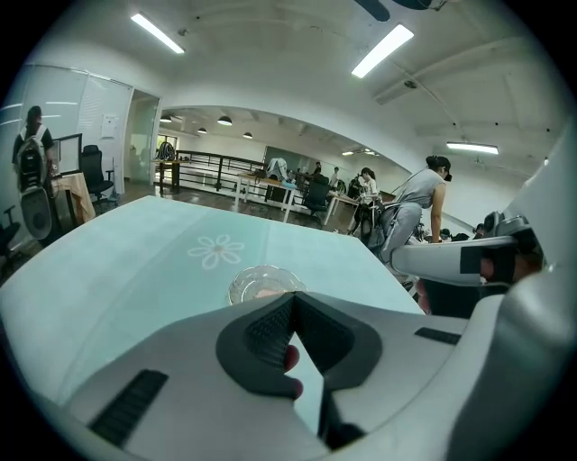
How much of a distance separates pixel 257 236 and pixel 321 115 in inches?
128.95

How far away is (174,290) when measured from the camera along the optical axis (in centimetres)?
21.2

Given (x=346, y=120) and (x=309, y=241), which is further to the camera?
(x=346, y=120)

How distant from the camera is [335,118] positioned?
246.5 cm

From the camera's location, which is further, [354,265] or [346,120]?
[346,120]

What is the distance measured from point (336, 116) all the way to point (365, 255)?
131.02 inches

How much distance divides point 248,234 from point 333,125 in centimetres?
330.2

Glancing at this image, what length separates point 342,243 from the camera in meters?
0.610

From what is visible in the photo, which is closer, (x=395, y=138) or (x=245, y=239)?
(x=245, y=239)

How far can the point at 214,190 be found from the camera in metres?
3.046

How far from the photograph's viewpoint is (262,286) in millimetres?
280

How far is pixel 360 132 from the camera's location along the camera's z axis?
103.26 inches

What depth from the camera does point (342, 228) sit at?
314.7 cm

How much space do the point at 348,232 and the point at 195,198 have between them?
11.113ft

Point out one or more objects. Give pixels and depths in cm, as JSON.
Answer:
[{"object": "plate", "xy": [259, 282], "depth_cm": 28.7}]

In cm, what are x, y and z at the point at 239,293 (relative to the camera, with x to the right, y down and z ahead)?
(-10.1, 13.1, 24.7)

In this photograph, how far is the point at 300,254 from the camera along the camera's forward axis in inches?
17.76

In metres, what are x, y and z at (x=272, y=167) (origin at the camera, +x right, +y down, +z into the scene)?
(-0.297, -1.046, 2.205)
